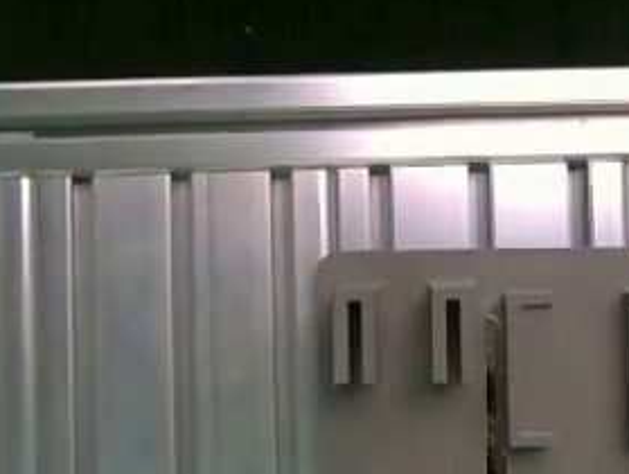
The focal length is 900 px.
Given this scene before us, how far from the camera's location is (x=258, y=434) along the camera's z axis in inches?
13.97

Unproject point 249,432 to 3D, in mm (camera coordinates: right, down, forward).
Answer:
(-25, 76, 355)

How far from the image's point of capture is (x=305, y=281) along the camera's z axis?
0.356 meters

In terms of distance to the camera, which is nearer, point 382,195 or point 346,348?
point 346,348

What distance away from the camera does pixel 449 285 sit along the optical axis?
13.03 inches

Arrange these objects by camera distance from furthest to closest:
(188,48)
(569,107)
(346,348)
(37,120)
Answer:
(188,48) > (37,120) > (569,107) > (346,348)

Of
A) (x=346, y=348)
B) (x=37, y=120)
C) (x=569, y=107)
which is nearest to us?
(x=346, y=348)

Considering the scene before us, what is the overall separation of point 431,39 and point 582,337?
85.9 centimetres

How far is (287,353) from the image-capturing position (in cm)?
35.5

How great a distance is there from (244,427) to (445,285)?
0.097m

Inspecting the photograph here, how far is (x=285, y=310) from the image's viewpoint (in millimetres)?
357

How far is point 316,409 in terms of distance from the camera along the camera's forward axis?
35.1 centimetres

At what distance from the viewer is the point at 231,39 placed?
1.169 metres

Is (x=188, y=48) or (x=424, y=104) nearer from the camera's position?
(x=424, y=104)

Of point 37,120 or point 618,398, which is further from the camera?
point 37,120

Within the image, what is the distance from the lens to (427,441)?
0.342m

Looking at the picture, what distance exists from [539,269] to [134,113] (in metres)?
0.172

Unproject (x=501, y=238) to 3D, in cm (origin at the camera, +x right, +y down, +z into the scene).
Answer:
(7.4, 0.0, 34.8)

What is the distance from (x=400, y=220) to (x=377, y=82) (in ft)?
0.182

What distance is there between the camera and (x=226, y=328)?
0.359m

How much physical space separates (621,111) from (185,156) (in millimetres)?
175

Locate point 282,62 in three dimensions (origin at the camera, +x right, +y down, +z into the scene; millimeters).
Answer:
(-38, -223, 1161)

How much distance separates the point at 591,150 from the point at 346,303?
0.383 ft
